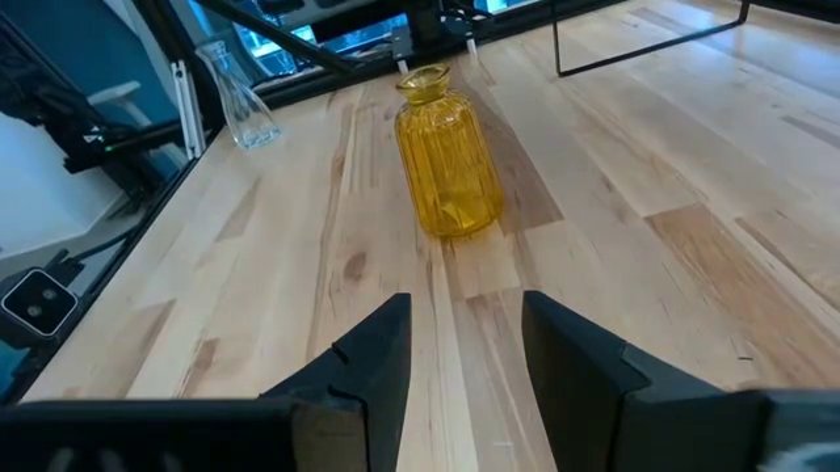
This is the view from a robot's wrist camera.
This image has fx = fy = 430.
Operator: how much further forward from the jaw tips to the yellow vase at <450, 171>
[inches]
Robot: Looking down the gripper's axis, the fingertips are behind the yellow vase at <450, 171> by 7.1 inches.
